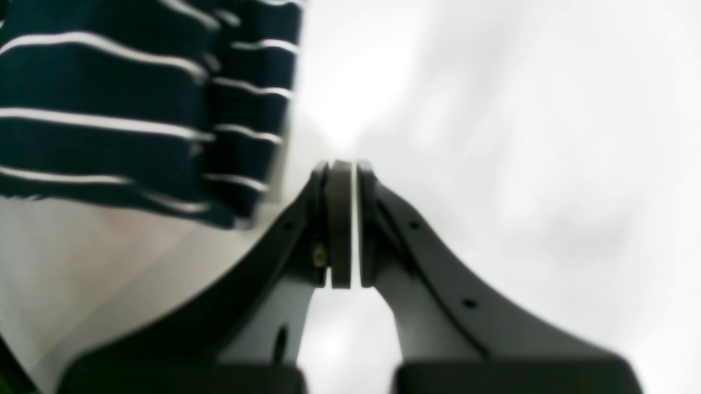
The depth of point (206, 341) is 4.8 centimetres.
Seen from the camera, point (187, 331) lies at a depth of 5.0 centimetres.
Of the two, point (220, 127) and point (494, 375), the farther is point (220, 127).
